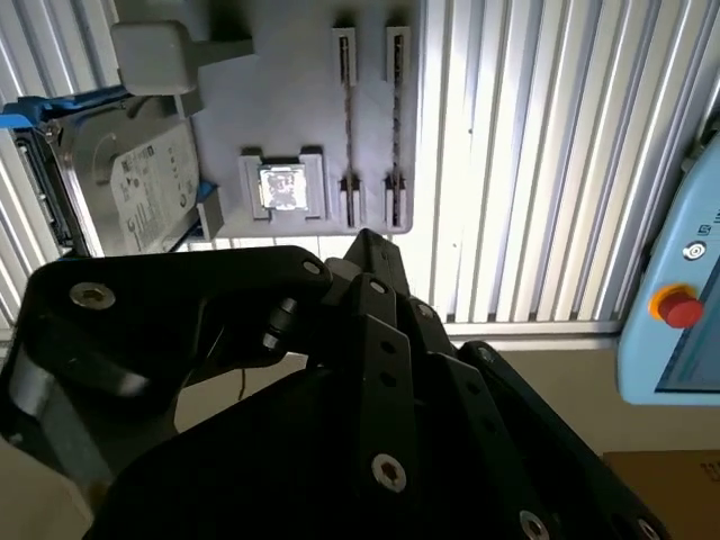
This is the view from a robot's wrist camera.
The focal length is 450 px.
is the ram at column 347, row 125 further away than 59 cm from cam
no
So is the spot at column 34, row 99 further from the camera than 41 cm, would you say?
no
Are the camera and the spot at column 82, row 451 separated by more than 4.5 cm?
yes
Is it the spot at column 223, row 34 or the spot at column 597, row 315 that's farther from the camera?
the spot at column 597, row 315
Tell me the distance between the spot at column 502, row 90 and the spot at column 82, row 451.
34.1 cm
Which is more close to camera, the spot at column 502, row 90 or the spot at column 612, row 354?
the spot at column 502, row 90
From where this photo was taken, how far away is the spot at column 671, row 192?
36.5 cm
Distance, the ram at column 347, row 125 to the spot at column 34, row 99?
19.8 cm
